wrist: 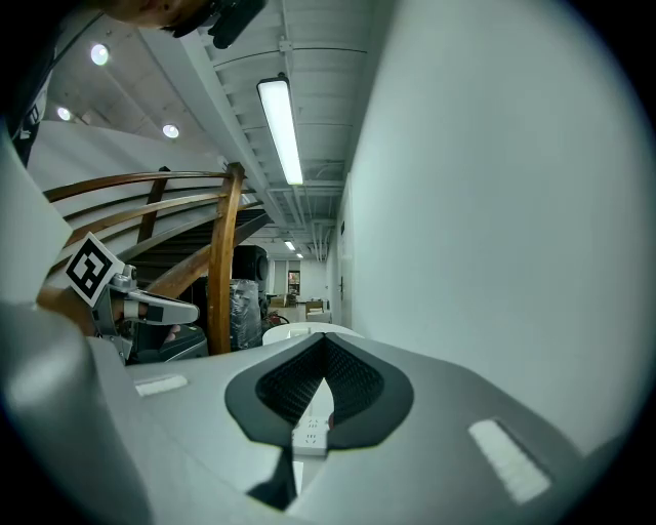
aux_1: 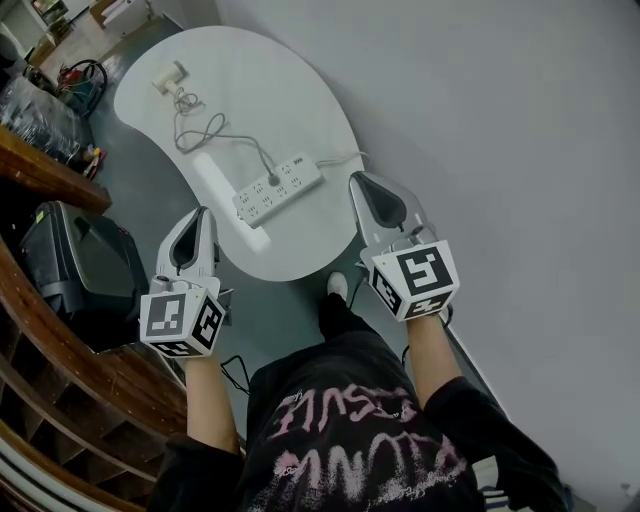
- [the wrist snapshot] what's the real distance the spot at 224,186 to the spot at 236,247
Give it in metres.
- around 1.45 m
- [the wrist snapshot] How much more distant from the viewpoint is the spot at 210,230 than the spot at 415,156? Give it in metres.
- around 1.40 m
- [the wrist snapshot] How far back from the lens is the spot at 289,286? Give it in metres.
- around 4.14 m
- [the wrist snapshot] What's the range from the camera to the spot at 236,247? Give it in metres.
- around 2.54 m
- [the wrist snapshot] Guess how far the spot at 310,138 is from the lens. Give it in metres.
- around 1.37 m
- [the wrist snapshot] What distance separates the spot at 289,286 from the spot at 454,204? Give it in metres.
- around 4.16 m
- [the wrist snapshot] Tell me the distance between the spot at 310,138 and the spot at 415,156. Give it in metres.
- around 1.43 m
